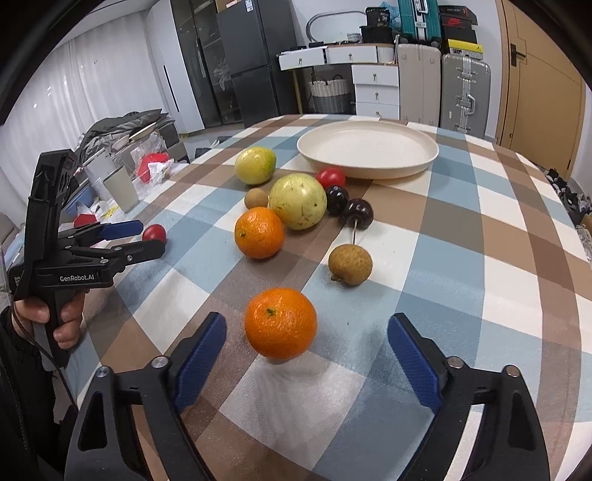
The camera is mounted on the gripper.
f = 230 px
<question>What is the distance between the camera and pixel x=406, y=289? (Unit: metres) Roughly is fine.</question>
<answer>It's about 0.16 m away.</answer>
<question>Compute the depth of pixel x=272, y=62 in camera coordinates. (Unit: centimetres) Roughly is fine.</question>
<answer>155 cm.</answer>
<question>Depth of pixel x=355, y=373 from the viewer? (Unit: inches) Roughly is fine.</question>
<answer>It's 5 in away.</answer>
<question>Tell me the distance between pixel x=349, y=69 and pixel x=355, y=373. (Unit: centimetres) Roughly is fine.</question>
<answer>~228 cm</answer>
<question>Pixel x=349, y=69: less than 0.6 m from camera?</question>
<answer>No.</answer>
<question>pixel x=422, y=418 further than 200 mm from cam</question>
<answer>No.</answer>
